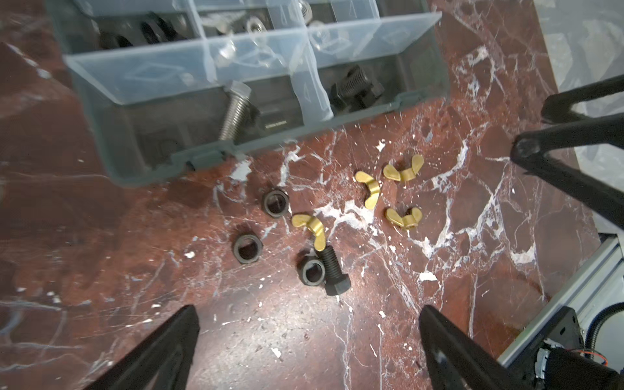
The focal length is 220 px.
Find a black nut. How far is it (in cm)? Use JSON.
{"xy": [248, 244], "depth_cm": 19.4}
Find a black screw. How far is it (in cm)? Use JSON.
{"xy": [336, 279], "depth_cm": 20.6}
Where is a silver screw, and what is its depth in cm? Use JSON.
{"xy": [239, 91], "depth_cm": 17.7}
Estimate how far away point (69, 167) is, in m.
0.159
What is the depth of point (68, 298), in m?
0.155
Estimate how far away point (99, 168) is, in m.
0.165
